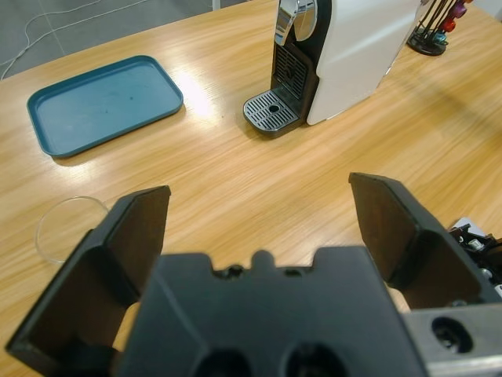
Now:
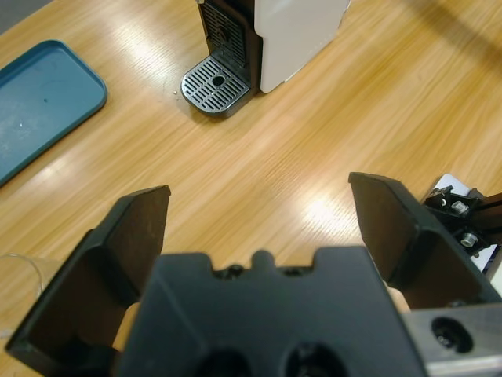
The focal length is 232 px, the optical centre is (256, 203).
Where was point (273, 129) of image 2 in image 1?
[312, 154]
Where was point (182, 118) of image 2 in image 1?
[237, 132]
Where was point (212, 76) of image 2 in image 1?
[269, 104]
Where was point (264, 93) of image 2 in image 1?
[309, 125]
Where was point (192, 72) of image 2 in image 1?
[254, 99]
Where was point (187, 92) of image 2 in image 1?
[248, 112]
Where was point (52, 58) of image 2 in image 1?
[143, 69]
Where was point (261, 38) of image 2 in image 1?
[319, 79]
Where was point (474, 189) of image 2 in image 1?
[490, 234]
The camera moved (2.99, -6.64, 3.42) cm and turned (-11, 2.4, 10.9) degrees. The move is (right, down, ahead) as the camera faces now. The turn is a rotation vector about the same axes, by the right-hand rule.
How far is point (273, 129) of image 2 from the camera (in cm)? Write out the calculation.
Match in image 1: (312, 154)
Lens distortion: small
Without the rotation = (312, 154) rotated by (11, -2.4, -10.9) degrees = (290, 96)
Disparity in y = 96 - 129 = -33 px
Pixels from centre = 96 - 203 = -107 px
Depth = (focal length * move down - pixels from centre * move ahead) / disparity = (232 * (-6.64) - (-107) * 3.42) / (-33) = (-1540.48 - (-365.94)) / (-33) = -1174.54 / (-33) = 35.6 cm
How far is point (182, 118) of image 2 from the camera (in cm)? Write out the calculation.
Match in image 1: (237, 132)
Lens distortion: small
Without the rotation = (237, 132) rotated by (11, -2.4, -10.9) degrees = (207, 86)
Disparity in y = 86 - 118 = -32 px
Pixels from centre = 86 - 203 = -117 px
Depth = (focal length * move down - pixels from centre * move ahead) / disparity = (232 * (-6.64) - (-117) * 3.42) / (-32) = (-1540.48 - (-400.14)) / (-32) = -1140.34 / (-32) = 35.6 cm
